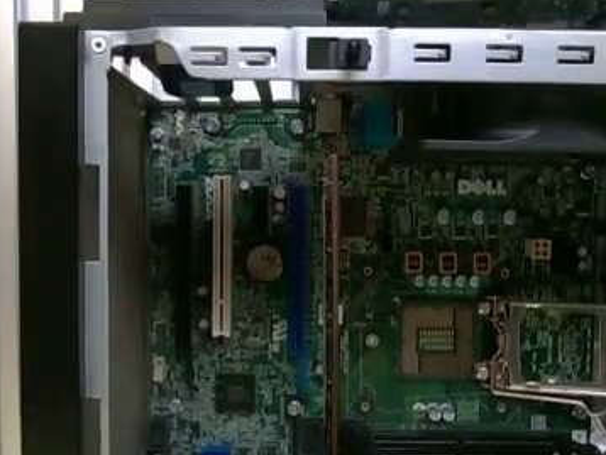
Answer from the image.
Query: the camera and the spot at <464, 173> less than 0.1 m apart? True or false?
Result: False
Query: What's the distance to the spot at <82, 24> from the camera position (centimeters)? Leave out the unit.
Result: 21.5
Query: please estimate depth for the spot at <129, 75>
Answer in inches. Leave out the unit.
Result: 11.5
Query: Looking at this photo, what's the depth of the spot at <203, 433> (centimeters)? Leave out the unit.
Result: 36.7
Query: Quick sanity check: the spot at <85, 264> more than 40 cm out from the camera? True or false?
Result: False
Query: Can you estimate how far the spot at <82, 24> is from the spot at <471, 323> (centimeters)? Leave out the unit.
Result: 25.0
